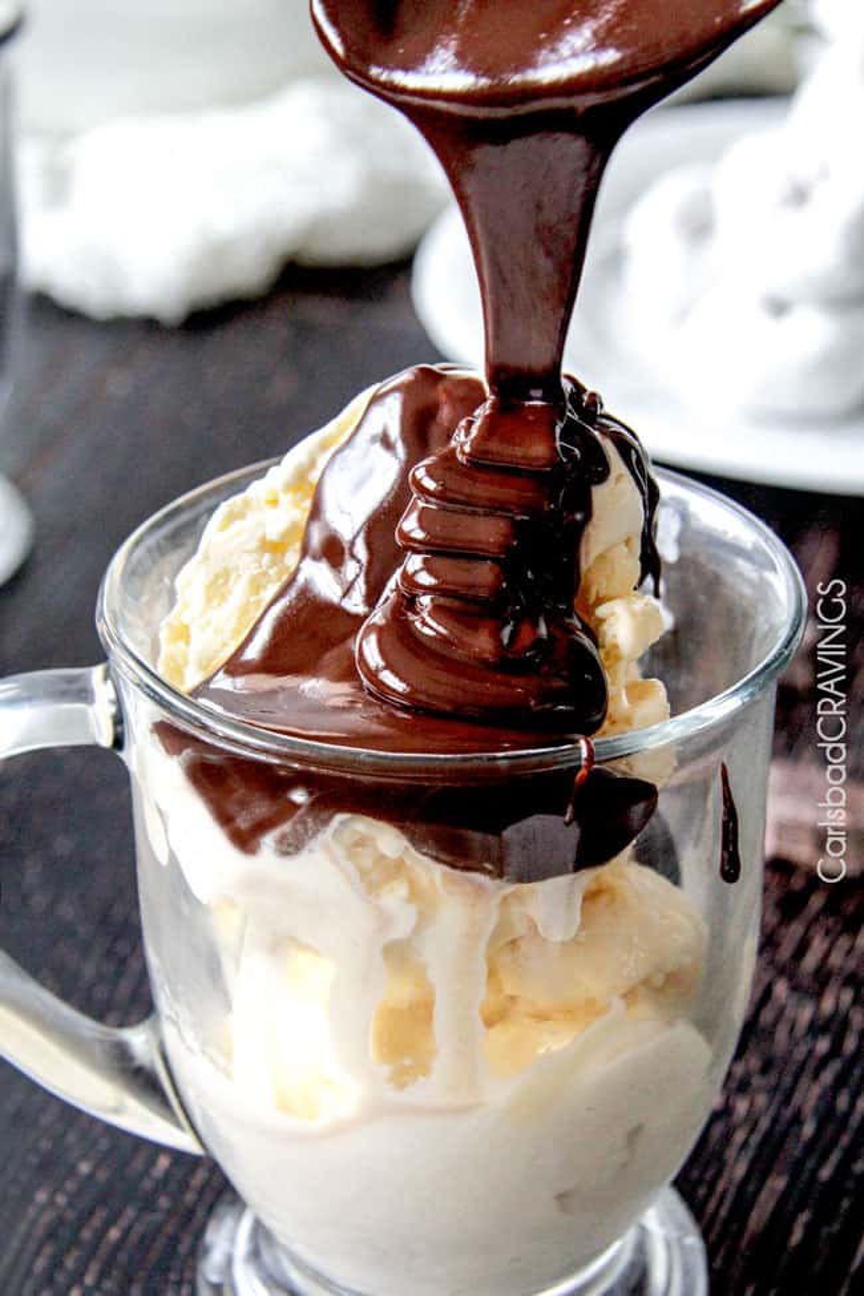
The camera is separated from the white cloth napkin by 22.3 inches.
